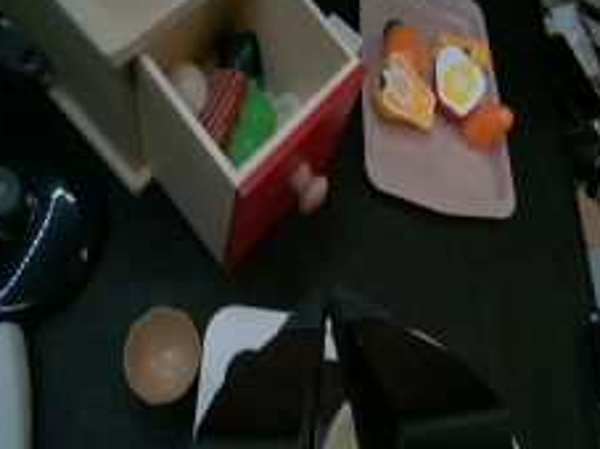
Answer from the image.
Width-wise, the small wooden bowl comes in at 0.041 metres.
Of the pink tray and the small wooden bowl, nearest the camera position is the small wooden bowl.
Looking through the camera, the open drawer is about 0.298 metres away.
